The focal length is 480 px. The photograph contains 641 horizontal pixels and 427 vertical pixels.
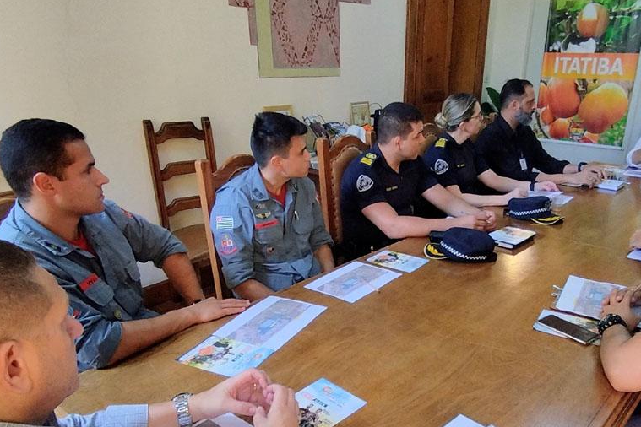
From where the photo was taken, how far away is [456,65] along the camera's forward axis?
4.82 metres

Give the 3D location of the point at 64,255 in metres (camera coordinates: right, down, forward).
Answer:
(-0.68, 0.12, 1.38)

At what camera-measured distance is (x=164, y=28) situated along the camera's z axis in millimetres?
2811

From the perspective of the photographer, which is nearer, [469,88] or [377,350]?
[377,350]

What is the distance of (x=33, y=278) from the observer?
663 millimetres

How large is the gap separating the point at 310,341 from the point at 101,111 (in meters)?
2.04

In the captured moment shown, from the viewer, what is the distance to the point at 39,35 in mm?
2481

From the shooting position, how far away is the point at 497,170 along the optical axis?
306 centimetres

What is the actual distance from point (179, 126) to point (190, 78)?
289 millimetres

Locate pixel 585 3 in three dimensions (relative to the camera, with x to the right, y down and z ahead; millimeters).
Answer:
(2318, -1823, 4066)

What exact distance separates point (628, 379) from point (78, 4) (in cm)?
277

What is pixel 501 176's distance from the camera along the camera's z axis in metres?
2.99

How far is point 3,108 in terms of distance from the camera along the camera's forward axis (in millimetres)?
2454

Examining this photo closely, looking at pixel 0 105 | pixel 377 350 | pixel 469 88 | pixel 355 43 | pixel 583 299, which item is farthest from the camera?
pixel 469 88

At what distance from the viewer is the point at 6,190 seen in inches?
98.5

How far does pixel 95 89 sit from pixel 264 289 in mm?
1561

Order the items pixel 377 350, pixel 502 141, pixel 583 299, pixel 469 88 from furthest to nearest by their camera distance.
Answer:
1. pixel 469 88
2. pixel 502 141
3. pixel 583 299
4. pixel 377 350

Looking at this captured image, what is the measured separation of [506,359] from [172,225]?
95.6 inches

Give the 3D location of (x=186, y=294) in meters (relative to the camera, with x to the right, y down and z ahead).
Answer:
(-0.48, 0.30, 1.80)

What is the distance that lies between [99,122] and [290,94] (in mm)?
1207

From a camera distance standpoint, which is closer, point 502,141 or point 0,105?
point 0,105

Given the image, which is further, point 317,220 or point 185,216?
point 185,216

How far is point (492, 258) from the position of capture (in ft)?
5.25
